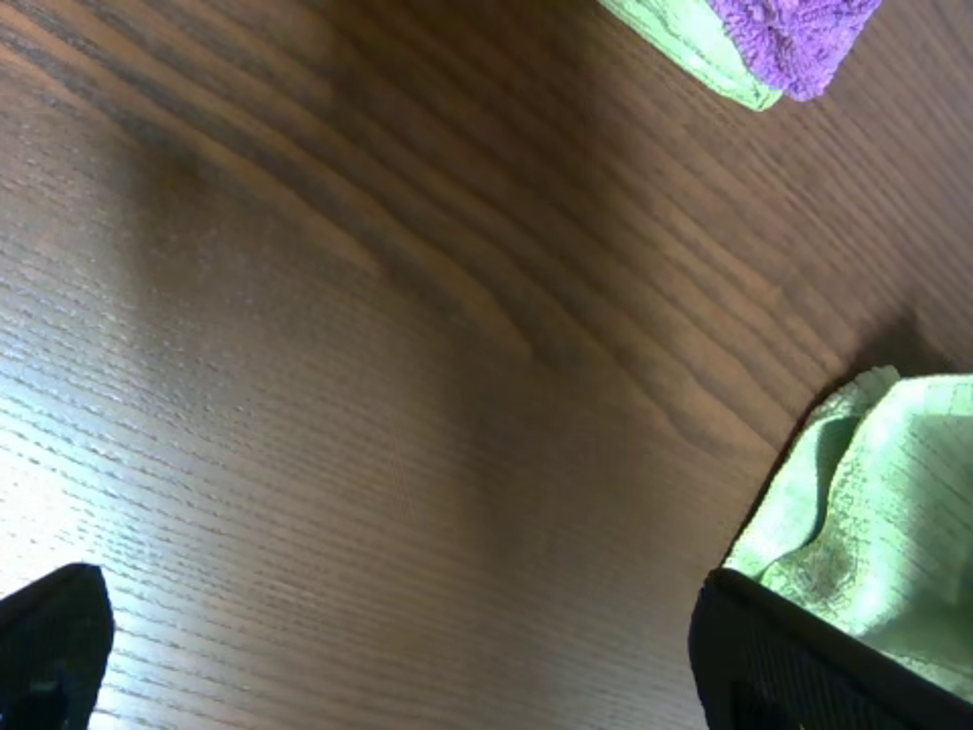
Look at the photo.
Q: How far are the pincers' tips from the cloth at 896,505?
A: approx. 11 inches
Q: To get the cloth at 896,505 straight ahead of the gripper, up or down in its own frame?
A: down
